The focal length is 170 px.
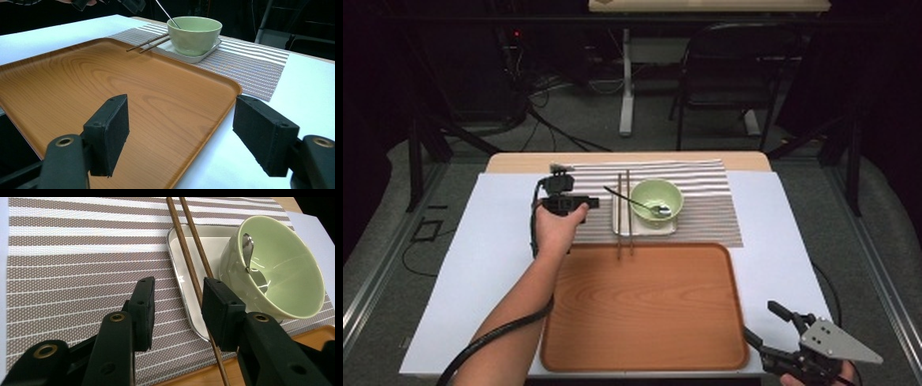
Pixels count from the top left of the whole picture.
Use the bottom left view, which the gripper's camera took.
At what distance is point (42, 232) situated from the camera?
0.554 ft

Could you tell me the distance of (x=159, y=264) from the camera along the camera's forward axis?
0.208 meters

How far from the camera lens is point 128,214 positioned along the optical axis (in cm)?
21.8

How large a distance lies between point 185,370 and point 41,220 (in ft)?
0.694

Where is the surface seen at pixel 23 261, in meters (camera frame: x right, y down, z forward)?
(-0.129, -0.027, 0.153)

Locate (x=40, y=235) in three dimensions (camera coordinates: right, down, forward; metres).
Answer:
(-0.125, -0.056, 0.168)

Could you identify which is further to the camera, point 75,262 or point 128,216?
point 128,216

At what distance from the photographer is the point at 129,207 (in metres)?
0.221

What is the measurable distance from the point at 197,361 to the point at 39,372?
0.158m

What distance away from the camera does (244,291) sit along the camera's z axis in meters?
0.171

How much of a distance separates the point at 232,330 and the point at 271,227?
185mm

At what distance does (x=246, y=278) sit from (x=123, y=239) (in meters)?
0.141

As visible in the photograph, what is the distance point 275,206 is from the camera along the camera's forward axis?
0.346 meters

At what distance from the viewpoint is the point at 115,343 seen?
61 mm

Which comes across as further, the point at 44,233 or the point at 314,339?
the point at 314,339

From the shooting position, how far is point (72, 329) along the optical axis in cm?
14.8

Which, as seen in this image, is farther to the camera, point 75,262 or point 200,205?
point 200,205
